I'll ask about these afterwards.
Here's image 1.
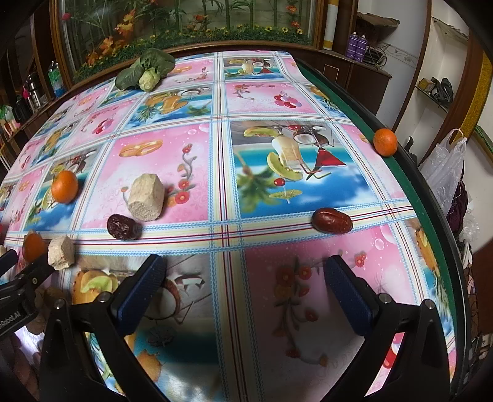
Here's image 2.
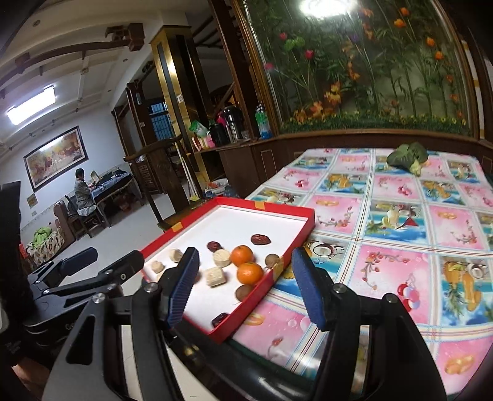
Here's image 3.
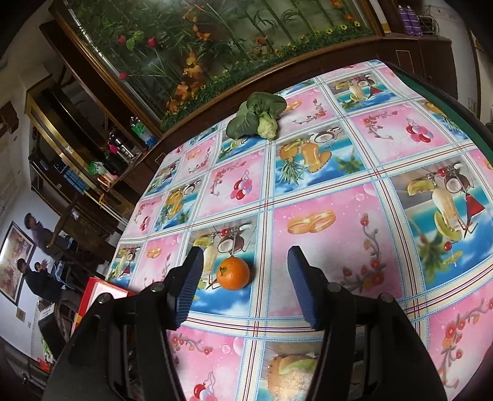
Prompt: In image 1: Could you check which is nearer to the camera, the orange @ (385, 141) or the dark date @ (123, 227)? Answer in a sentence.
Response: It looks like the dark date is nearer.

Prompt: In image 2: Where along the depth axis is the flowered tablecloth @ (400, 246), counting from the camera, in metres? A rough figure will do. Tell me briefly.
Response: Close to 0.22m.

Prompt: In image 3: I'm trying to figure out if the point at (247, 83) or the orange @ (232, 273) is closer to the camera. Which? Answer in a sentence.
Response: It looks like the orange @ (232, 273) is nearer.

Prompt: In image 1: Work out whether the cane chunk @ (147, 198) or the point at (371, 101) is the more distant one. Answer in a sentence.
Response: That's the point at (371, 101).

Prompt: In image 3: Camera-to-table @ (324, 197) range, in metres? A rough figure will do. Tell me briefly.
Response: 0.20m.

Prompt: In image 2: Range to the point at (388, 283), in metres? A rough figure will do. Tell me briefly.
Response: Looks like 0.18m.

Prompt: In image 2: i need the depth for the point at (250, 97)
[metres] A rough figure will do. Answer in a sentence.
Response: The depth is 1.60m.

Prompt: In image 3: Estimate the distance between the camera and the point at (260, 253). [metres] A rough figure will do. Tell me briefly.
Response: 0.21m.

